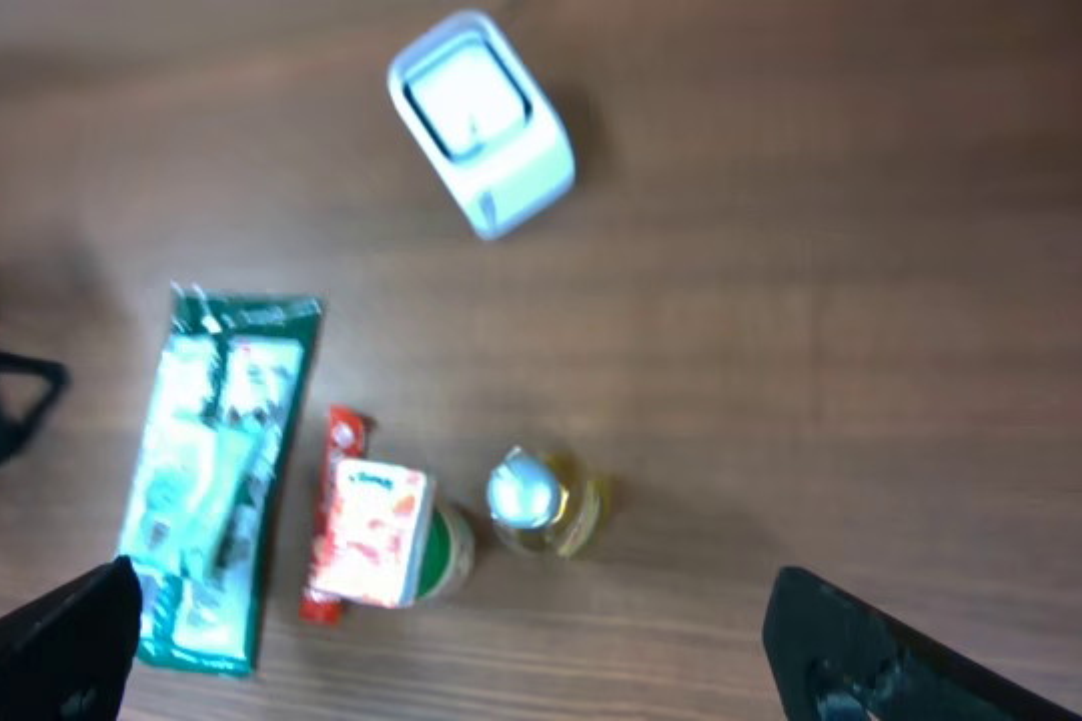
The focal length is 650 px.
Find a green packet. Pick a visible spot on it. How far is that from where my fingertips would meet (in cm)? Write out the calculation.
Where the fingertips would meet: pixel (450, 597), depth ≈ 9.5 cm
Green packet: pixel (233, 369), depth ≈ 53.7 cm
Ahead = object depth - fingertip depth = 53.7 - 9.5 = 44.2 cm
Right of the fingertips ≈ -18.1 cm
Down from the fingertips ≈ -2.6 cm
Straight-line distance = sqrt(ahead^2 + right^2 + down^2) = sqrt(44.2^2 + (-18.1)^2 + (-2.6)^2) = 47.8 cm
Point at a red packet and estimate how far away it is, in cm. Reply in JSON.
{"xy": [349, 423], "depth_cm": 48.8}
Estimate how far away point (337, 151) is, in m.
0.578
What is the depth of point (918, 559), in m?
0.368
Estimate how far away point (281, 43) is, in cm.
63.1
